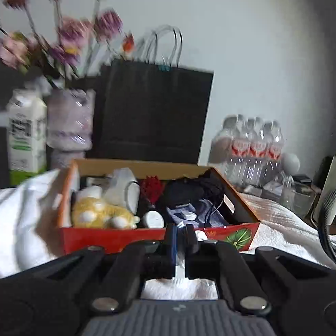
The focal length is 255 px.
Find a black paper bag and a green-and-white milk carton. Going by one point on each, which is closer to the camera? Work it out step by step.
Black paper bag: at (155, 113), depth ≈ 60.6 cm
Green-and-white milk carton: at (27, 141), depth ≈ 49.7 cm
Comparison: 49.7 < 60.6
Closer to the camera: green-and-white milk carton
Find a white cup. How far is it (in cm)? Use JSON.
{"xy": [123, 190], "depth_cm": 43.9}
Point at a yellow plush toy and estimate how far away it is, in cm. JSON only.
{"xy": [101, 211], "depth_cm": 38.5}
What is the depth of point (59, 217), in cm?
33.4
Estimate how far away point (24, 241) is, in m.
0.329
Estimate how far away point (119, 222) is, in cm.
37.6
